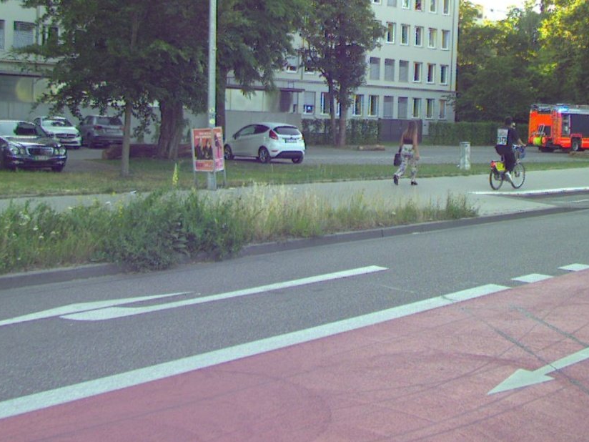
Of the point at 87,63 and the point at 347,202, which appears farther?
the point at 87,63

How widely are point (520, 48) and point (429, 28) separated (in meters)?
13.9

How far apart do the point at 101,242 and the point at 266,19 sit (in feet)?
51.3

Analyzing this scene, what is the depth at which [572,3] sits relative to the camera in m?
61.4

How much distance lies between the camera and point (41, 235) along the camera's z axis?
25.5 feet

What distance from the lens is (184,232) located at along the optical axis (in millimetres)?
8630

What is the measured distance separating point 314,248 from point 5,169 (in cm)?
1111

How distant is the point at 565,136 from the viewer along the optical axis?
155 ft

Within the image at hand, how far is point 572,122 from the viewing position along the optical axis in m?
47.9

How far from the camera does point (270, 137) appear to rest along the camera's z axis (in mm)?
25198

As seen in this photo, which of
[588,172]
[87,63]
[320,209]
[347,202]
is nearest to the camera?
[320,209]

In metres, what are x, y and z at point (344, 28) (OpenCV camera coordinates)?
(3.04, -11.15, 41.87)

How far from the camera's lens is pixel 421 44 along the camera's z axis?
212 ft

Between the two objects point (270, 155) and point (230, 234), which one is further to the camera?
point (270, 155)

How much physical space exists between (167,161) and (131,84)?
8.03m

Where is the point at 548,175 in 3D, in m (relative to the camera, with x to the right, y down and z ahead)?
(7.49, -1.33, 21.35)

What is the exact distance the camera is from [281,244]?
946 cm

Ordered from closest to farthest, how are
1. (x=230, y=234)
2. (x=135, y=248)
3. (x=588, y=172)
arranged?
(x=135, y=248), (x=230, y=234), (x=588, y=172)

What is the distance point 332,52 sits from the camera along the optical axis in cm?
4361

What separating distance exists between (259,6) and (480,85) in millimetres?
42076

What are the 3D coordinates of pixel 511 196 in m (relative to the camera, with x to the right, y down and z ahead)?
(4.68, -0.54, 15.65)

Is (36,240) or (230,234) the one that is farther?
(230,234)

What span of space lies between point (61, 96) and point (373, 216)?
8.57m
